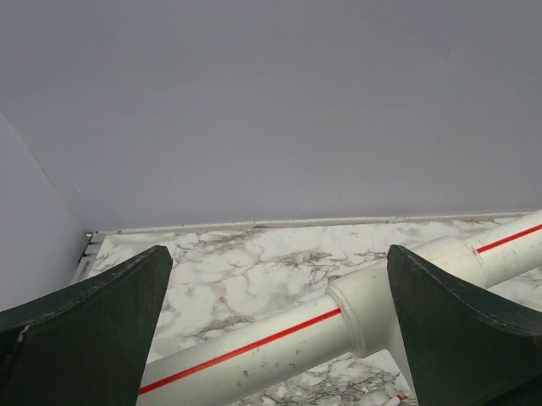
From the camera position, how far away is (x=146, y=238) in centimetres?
71.5

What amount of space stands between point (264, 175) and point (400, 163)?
0.234m

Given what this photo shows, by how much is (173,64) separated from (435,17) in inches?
13.78

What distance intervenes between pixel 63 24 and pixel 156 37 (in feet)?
0.380

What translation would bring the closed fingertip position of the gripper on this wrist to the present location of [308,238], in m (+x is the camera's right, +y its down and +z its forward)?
(0.068, 0.045, 0.531)

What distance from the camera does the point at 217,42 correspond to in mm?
488

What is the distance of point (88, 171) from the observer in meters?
0.650

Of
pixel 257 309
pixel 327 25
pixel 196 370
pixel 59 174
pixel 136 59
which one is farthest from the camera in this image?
pixel 59 174

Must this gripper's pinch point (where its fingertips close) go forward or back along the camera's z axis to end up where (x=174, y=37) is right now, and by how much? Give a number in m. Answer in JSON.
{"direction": "forward", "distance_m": 0.338}

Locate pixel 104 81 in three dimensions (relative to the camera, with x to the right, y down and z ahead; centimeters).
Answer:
(-23.4, -17.2, 53.5)

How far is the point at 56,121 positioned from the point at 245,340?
0.578m

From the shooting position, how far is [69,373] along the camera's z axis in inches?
3.36

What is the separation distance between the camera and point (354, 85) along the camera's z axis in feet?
1.707

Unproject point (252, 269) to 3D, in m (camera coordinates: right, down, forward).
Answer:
(-0.030, 0.115, 0.639)

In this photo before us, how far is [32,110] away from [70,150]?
0.259ft

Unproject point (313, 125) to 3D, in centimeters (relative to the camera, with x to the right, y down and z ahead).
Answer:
(6.7, -12.0, 56.8)

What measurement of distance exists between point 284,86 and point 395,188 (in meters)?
0.276

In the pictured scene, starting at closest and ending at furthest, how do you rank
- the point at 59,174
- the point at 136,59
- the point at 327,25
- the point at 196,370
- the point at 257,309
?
the point at 196,370 < the point at 327,25 < the point at 136,59 < the point at 257,309 < the point at 59,174

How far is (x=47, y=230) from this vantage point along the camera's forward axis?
65.4 centimetres

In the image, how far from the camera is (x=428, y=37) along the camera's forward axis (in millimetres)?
468

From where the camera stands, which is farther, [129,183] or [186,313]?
[129,183]

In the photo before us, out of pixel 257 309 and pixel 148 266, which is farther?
pixel 257 309

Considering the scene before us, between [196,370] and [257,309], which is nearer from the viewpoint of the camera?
[196,370]

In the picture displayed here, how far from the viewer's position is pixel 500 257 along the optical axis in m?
0.148

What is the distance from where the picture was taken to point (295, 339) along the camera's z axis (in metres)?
0.132

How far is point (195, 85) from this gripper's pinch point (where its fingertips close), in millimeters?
441

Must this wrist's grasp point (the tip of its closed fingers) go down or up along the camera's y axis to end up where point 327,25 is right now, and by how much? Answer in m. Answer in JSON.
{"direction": "up", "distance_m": 0.247}
